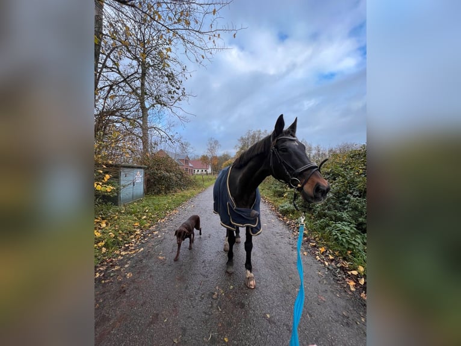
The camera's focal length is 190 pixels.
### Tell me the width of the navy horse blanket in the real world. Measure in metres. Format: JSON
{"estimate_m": 0.7}

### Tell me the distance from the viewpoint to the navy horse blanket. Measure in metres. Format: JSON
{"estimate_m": 2.0}

